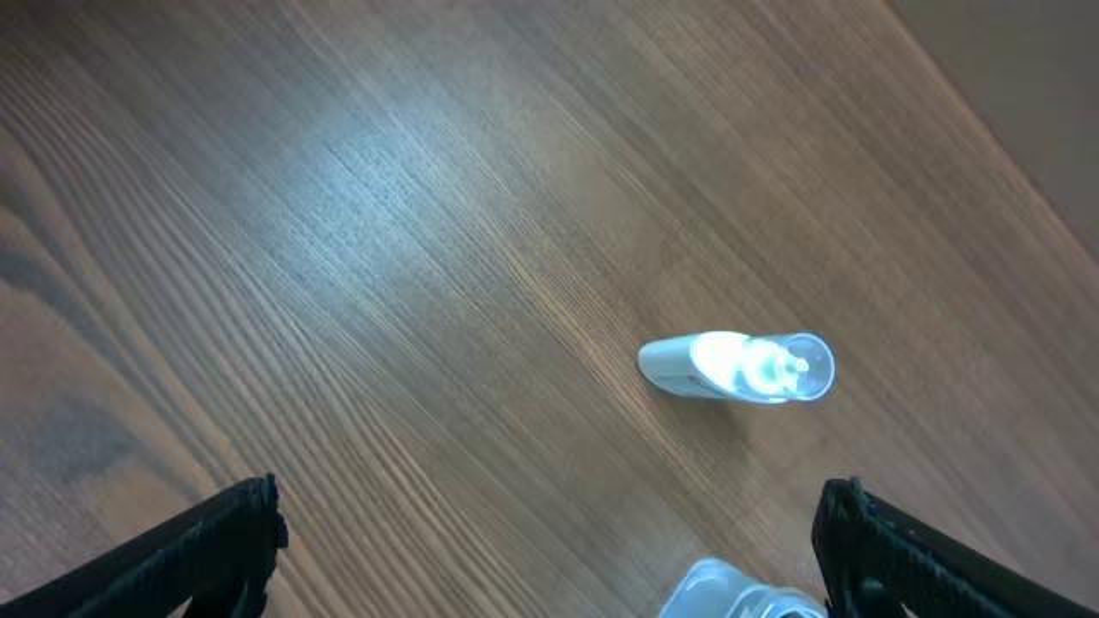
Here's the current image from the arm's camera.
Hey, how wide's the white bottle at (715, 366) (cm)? about 3.3 centimetres
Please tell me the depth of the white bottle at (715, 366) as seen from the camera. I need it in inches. about 11.1 inches
